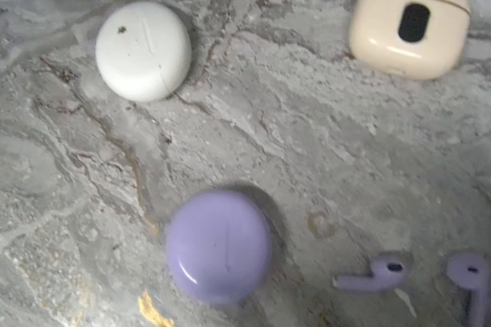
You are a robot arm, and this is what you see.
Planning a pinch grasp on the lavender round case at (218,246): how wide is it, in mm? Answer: 49
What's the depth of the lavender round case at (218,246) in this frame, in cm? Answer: 15.0
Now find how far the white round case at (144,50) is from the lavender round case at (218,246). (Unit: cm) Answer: 9.8
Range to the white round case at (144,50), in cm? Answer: 16.6
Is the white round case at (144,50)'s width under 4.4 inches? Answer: Yes
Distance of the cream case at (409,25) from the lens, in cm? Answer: 15.5
